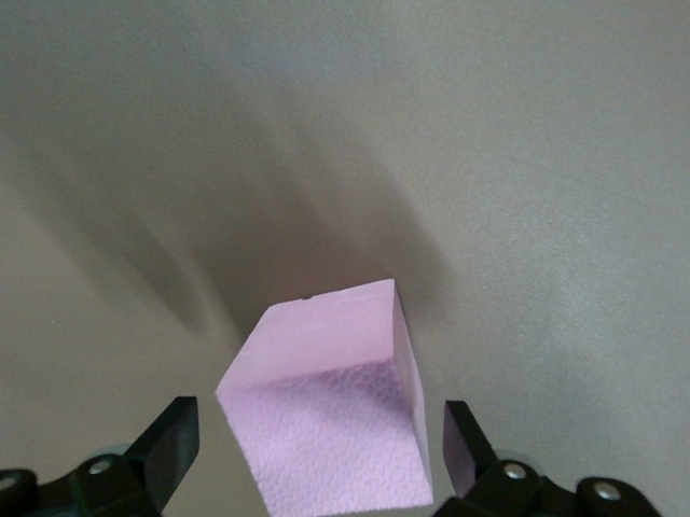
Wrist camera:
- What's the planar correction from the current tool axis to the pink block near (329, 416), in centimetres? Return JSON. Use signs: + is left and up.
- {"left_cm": 0, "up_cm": 2}
